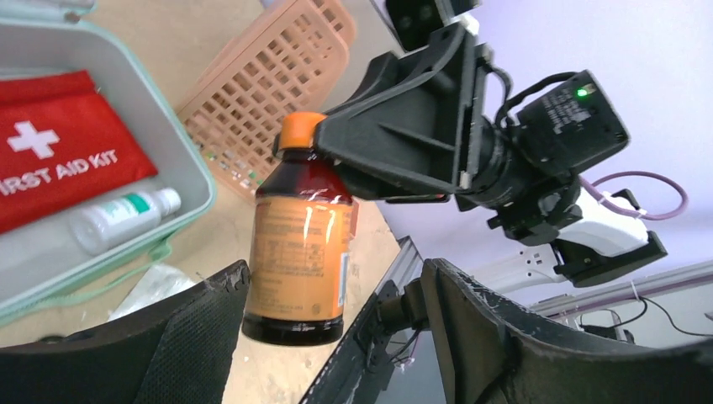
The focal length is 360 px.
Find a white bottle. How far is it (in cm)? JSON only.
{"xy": [108, 223], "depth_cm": 33.0}
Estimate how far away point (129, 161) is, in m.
0.397
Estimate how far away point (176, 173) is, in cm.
42.1
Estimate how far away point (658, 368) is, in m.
0.042
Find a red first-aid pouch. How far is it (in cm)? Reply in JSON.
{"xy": [72, 156], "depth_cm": 35.3}
